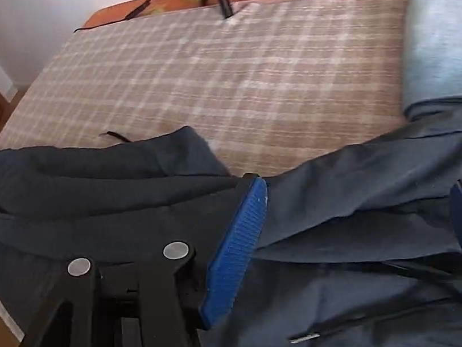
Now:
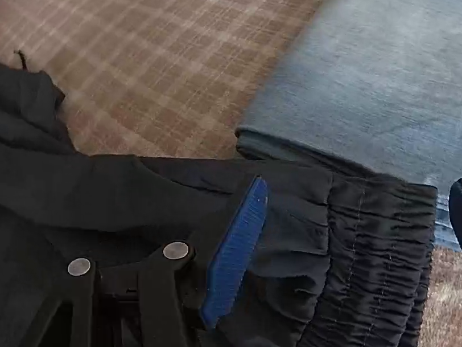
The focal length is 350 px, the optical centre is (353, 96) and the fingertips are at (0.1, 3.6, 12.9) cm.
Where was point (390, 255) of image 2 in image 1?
out of view
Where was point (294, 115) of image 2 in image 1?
[444, 83]
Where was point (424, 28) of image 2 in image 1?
out of view
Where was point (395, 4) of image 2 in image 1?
[458, 3]
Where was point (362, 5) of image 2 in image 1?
[439, 9]
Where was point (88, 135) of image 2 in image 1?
[254, 167]
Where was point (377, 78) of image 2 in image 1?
out of view
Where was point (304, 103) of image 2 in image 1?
[445, 75]
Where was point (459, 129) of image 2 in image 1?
out of view
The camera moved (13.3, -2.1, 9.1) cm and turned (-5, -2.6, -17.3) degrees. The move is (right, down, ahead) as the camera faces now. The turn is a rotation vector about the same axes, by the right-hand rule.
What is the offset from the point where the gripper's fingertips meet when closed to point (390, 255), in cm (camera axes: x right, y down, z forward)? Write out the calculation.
Same point in image 1: out of view, so can't triangulate
Depth ≈ 15.1 cm
Right of the camera ≈ 1.7 cm
Down from the camera ≈ 7.4 cm
From the fingertips = (right, down, depth) − fingertips = (1.7, 7.4, 15.1) − (0.1, 3.6, 12.9) = (1.6, 3.8, 2.2) cm
Between the fingers? no
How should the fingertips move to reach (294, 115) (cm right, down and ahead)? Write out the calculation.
Same point in image 1: (444, 83)
Lens distortion: small
With the camera's turn undone = (444, 83) rotated by (5, 2.6, 17.3) degrees = (466, 83)
Parallax in x = 466 − 294 = 172 px
Pixels from centre = 466 − 353 = 113 px
Depth = (focal length × move right − pixels from centre × move ahead) ÷ parallax = (350 × 13.3 − 113 × 9.1) ÷ 172 = (4655 − 1028.3) ÷ 172 = 3626.7 ÷ 172 = 21.1 cm
Right of the camera = (x − centre x) × depth ÷ focal length = (294 − 353) × 21.1 ÷ 350 = -3.6 cm
Down from the camera = (y − centre y) × depth ÷ focal length = (115 − 96) × 21.1 ÷ 350 = 1.1 cm
From the fingertips = (right, down, depth) − fingertips = (-3.6, 1.1, 21.1) − (0.1, 3.6, 12.9) = (-3.7, -2.5, 8.2) cm
Between the fingers? no
